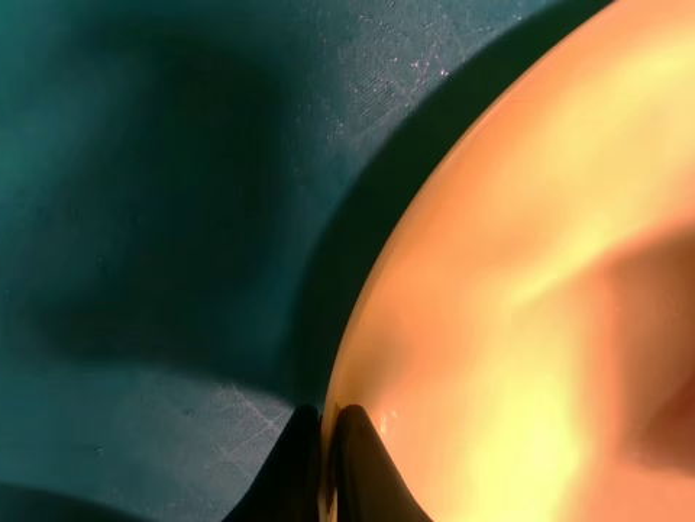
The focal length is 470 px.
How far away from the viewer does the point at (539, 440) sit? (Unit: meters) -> 0.110 meters.
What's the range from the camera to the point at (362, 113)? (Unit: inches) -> 3.3 inches.
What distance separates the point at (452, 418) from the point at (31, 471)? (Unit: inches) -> 3.6 inches.
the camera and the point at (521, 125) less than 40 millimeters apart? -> No.
